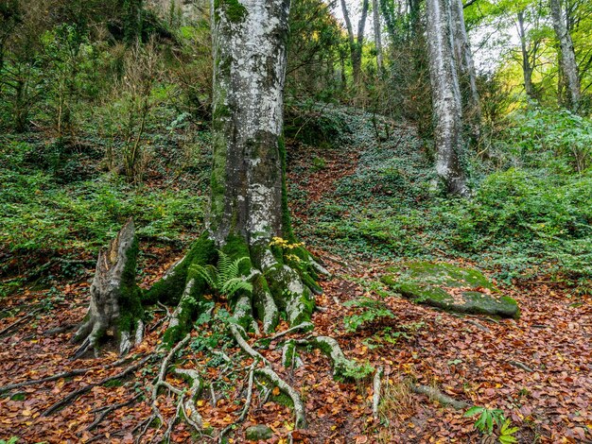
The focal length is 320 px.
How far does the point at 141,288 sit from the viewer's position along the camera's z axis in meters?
4.68

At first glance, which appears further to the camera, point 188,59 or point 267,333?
point 188,59

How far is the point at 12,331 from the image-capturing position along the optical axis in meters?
4.04

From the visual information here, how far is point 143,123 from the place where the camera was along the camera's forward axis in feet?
27.7

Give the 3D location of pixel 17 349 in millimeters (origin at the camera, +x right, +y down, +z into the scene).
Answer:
(-3231, 1475, 3723)

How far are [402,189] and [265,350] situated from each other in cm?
750

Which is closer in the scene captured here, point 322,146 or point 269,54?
point 269,54

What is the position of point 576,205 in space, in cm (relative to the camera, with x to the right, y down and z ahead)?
(610, -36, 698)

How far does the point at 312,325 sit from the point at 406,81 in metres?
12.4

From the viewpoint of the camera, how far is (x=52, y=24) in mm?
10766

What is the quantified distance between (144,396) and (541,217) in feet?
25.2

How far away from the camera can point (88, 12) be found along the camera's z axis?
42.5 ft

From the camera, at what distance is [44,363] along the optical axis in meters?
3.48

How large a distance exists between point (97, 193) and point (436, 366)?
24.3ft

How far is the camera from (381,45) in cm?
2039

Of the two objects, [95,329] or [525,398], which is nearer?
[525,398]

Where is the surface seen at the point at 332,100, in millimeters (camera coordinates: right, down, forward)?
(1426, -4760, 12570)

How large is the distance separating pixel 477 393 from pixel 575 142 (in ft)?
24.5

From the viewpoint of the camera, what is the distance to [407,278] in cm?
480

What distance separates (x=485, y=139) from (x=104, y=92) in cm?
1270

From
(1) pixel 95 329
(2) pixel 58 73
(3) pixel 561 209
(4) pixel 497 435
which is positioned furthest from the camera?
(2) pixel 58 73

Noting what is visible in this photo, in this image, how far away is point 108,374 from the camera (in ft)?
10.8

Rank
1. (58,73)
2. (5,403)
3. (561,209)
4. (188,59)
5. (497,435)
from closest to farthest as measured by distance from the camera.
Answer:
(497,435)
(5,403)
(561,209)
(58,73)
(188,59)
